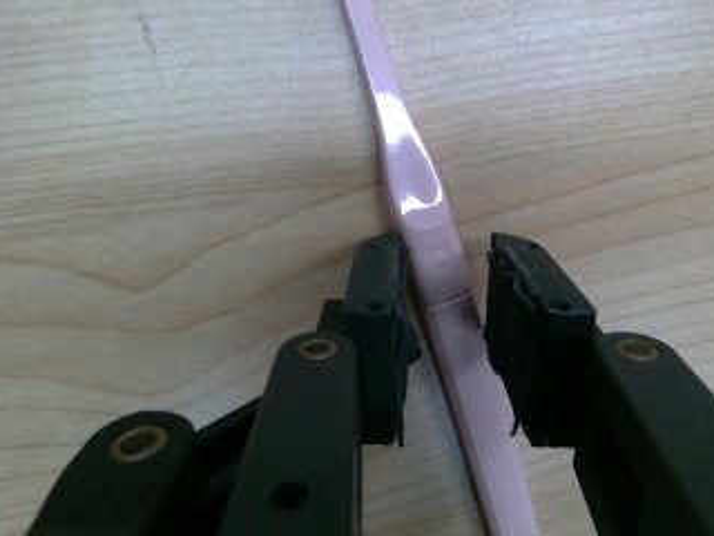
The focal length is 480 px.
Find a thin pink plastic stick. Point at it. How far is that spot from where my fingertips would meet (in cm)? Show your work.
Where the fingertips would meet: at (441, 295), depth ≈ 11.2 cm
Thin pink plastic stick: at (422, 211), depth ≈ 10.2 cm
Ahead = object depth - fingertip depth = 10.2 - 11.2 = -1.0 cm
Right of the fingertips ≈ -0.5 cm
Down from the fingertips ≈ -1.8 cm
Total distance = √(ahead² + right² + down²) = √((-1.0)² + (-0.5)² + (-1.8)²) = 2.1 cm
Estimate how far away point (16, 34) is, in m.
0.09
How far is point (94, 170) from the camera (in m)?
0.10
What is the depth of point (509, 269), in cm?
8.6
